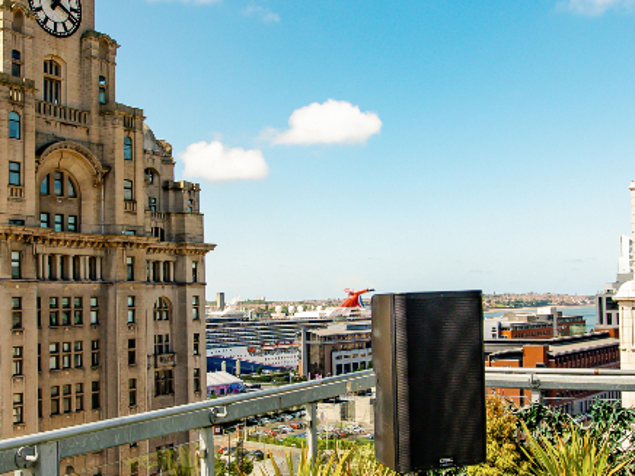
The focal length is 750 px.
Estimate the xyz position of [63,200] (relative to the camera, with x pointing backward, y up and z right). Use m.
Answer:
(-36.88, 1.76, -12.34)

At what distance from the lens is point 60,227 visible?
36766 mm

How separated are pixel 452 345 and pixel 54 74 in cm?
3833

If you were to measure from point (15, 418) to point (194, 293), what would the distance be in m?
12.7

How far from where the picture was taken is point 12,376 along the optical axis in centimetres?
3359

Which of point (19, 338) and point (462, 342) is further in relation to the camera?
point (19, 338)

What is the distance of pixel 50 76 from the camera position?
37637 millimetres

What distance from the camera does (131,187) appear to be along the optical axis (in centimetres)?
3999

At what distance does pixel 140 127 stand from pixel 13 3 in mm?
8746

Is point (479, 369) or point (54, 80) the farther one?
point (54, 80)

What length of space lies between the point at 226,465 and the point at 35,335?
33071 mm

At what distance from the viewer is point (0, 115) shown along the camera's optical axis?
3364 cm

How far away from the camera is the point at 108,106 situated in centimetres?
3941

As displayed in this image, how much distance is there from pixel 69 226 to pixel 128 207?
3462 millimetres

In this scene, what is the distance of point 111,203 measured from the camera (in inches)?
1527

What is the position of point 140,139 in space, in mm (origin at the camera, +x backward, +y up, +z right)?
(-40737, 5206, -9450)

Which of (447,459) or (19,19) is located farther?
(19,19)

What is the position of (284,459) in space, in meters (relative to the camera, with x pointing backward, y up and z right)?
(-3.87, -1.17, -0.17)

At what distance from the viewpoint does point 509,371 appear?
17.5 feet

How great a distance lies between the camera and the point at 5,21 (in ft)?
114

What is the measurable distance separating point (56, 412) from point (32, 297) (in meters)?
6.01
